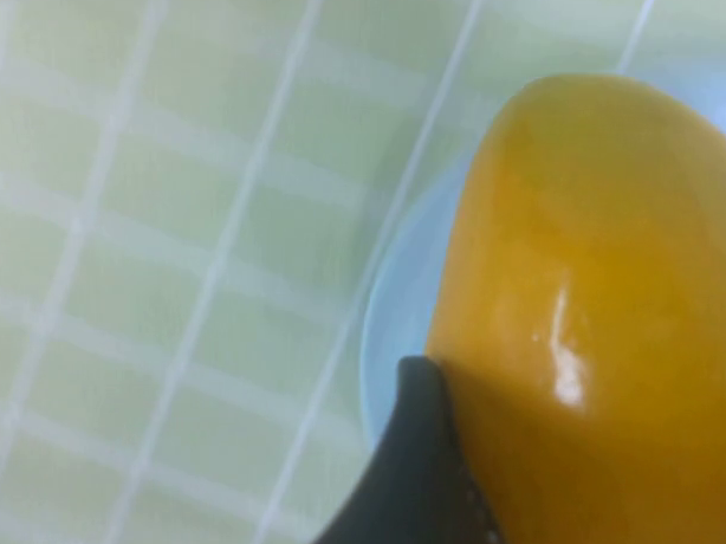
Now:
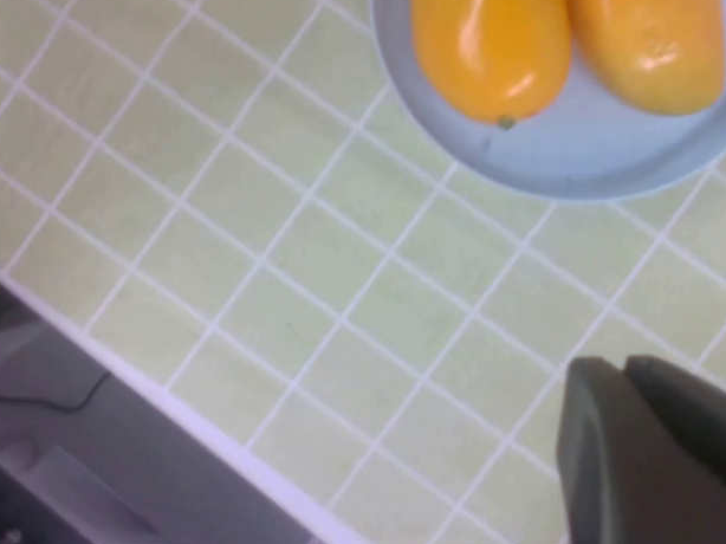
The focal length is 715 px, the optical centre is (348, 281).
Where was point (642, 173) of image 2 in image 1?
out of view
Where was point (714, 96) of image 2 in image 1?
out of view
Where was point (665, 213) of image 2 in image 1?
out of view
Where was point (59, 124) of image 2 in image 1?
out of view
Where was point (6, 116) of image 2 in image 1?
out of view
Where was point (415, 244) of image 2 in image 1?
out of view
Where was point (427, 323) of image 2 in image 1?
out of view
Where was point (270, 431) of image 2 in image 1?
out of view
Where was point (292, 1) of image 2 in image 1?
[279, 412]
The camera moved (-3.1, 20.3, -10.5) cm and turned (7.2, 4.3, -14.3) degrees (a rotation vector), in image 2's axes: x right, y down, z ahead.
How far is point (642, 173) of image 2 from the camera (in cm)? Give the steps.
Match in image 1: out of view, so can't triangulate
Estimated depth: about 33.8 cm
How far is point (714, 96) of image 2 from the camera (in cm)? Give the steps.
Match in image 1: out of view, so can't triangulate
Estimated depth: about 32.4 cm
